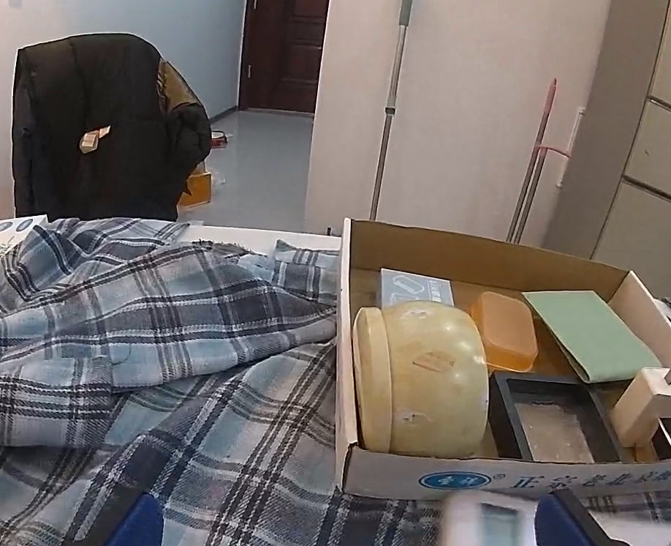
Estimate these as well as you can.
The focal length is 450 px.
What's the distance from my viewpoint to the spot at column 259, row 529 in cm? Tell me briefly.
15.6 centimeters from the camera.
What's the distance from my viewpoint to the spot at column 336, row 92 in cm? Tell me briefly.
152.6 centimeters from the camera.
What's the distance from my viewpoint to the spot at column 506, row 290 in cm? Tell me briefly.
32.5 centimeters from the camera.
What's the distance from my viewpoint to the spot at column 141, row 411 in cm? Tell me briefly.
19.8 centimeters from the camera.
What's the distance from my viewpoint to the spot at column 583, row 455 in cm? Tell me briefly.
19.9 centimeters from the camera.
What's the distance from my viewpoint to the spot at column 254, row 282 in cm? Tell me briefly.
27.0 centimeters from the camera.
